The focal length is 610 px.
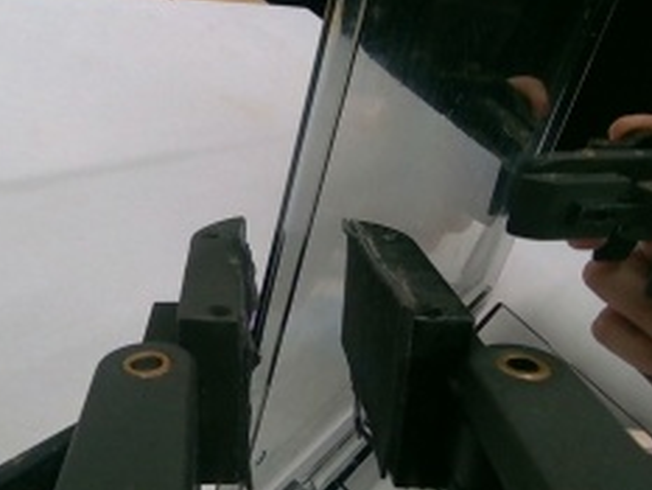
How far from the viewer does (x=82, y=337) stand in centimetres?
18.8

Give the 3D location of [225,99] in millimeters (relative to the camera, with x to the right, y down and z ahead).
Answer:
(-64, -91, 377)

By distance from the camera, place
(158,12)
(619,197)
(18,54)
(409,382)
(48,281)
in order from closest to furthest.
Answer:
(409,382), (48,281), (619,197), (18,54), (158,12)

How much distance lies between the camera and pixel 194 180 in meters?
0.292

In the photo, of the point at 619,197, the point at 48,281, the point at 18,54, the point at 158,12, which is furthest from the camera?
the point at 158,12

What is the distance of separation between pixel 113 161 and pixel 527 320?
24.7 cm

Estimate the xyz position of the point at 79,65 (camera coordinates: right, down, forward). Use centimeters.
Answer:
(-13.3, -9.7, 31.5)

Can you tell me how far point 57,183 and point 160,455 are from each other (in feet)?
0.689

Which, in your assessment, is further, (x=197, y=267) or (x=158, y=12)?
(x=158, y=12)

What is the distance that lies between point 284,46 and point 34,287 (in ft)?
1.200

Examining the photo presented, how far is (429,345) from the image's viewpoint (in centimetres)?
7.6

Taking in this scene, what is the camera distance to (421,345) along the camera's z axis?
0.075 metres

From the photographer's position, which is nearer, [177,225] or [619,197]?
[619,197]

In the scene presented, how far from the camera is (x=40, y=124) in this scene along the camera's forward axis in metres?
0.259

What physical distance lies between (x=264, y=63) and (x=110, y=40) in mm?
131

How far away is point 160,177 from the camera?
0.279 meters

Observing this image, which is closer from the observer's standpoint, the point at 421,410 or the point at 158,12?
the point at 421,410

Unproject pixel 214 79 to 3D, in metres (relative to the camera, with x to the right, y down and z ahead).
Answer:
(-0.073, -0.107, 0.390)

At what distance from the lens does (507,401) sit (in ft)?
0.213

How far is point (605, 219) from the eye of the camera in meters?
0.232

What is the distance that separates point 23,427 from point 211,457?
10.7cm

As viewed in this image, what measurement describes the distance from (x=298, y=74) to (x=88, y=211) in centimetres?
27.9

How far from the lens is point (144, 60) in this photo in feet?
1.177
